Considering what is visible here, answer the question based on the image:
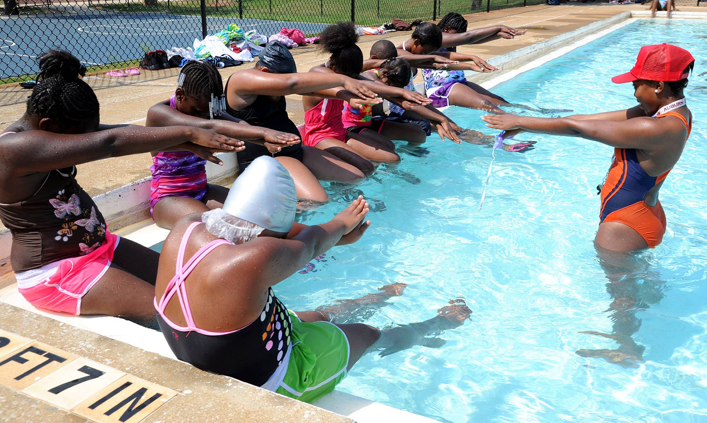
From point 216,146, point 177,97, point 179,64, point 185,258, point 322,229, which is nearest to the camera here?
point 185,258

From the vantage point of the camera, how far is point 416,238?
5.17 m

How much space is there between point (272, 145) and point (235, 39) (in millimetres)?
8227

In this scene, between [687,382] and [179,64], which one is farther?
[179,64]

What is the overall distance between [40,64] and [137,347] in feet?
5.45

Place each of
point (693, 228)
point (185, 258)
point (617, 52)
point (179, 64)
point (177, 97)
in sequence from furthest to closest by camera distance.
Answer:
1. point (617, 52)
2. point (179, 64)
3. point (693, 228)
4. point (177, 97)
5. point (185, 258)

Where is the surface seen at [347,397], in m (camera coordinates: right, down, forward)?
(-0.03, 0.87, 2.66)

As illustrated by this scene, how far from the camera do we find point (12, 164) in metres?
2.68

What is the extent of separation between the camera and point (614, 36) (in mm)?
17281

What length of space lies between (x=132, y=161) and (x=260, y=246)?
3593mm

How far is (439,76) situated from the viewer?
26.5ft

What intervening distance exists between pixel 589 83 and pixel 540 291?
8.36m

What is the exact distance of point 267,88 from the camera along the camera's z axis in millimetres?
4840

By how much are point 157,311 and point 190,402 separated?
1.42 ft

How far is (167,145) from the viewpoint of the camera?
3191mm

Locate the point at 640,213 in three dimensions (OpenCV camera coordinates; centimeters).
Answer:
(193, 1, 383)

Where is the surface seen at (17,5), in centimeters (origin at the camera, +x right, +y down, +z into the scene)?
(-965, -591, 1633)

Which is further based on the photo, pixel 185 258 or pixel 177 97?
pixel 177 97

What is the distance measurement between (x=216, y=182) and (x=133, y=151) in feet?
8.47

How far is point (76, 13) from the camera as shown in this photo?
19.7 m

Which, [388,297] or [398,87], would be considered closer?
[388,297]

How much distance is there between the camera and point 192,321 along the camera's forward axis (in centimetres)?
231

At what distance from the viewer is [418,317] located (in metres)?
4.01
